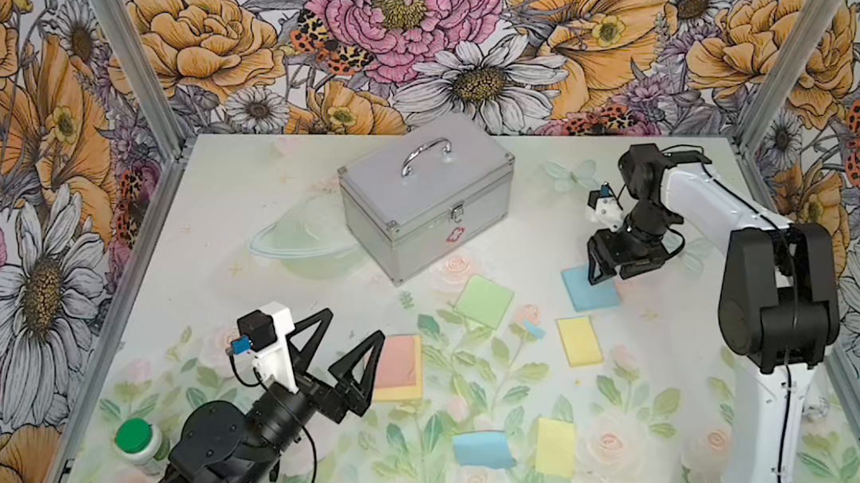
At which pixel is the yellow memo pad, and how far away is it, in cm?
(556, 452), 85.1 cm
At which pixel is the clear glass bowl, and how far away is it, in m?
(318, 240), 1.080 m
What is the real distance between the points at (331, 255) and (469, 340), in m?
0.292
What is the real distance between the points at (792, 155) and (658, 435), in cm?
61.5
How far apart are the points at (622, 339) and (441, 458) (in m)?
0.342
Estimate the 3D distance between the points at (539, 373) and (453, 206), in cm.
29.0
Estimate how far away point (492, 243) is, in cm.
108.8
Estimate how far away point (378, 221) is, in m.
0.926
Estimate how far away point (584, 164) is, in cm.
122.0
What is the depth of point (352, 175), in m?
0.974
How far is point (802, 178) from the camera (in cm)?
110.8
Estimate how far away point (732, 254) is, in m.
0.592
